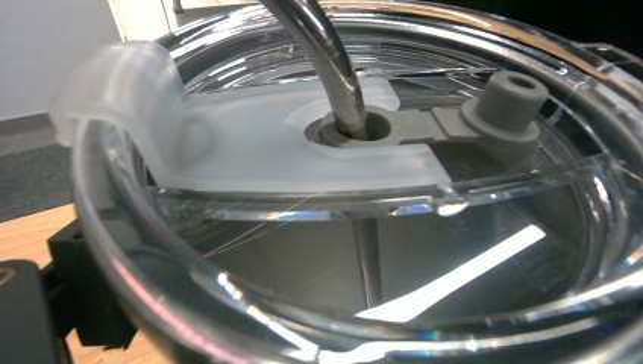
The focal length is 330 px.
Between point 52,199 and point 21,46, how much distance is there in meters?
0.638

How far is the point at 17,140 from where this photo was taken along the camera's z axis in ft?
4.649

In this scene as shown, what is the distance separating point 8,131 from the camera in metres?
1.456

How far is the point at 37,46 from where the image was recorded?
1315 millimetres

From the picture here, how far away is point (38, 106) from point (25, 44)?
28.1 centimetres

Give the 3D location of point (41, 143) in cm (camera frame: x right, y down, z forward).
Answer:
(-121.4, -16.9, 141.6)

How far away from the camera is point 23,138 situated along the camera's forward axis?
1.430 metres

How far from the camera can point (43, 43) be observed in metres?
1.316

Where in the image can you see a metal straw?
(326, 61)

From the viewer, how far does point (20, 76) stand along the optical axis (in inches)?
53.38

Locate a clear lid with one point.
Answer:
[364, 251]

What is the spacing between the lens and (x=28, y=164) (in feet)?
4.321

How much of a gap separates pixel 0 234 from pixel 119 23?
1.305 metres

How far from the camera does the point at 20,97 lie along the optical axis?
140.7cm

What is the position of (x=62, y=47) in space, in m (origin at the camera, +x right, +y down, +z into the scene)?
(-1.075, -0.560, 1.357)
